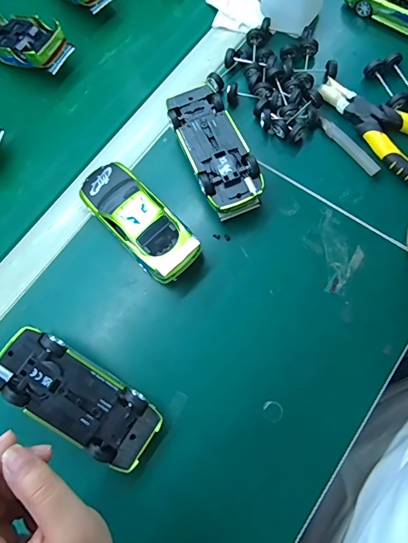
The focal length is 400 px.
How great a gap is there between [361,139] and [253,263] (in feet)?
0.539

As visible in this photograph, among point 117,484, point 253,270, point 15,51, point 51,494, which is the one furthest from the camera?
point 15,51

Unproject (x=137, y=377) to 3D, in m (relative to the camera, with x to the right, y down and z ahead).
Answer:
(-0.056, 0.089, 0.344)

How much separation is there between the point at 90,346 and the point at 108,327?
0.022 metres

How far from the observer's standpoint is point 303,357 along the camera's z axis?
343mm

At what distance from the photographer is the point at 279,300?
354 millimetres

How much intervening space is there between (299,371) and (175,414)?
10.9 cm

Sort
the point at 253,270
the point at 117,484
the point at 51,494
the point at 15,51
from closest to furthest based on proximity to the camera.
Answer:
the point at 51,494, the point at 117,484, the point at 253,270, the point at 15,51

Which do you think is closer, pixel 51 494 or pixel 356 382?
pixel 51 494

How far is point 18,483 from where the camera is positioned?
217 mm

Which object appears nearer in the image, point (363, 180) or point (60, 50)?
point (363, 180)

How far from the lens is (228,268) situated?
1.188 feet

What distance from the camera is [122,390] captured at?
0.314 metres

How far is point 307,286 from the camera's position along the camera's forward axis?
0.354m

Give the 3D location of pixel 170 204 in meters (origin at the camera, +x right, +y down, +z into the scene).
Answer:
(-0.033, -0.067, 0.388)

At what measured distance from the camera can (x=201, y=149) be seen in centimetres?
35.3

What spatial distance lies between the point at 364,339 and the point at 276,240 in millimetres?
112

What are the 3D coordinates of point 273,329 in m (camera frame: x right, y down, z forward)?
(0.061, 0.050, 0.350)

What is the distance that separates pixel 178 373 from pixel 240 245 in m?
0.126

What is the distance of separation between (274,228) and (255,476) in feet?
0.674

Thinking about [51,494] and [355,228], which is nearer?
[51,494]

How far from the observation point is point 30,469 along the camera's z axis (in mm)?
222

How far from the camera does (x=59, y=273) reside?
0.369m
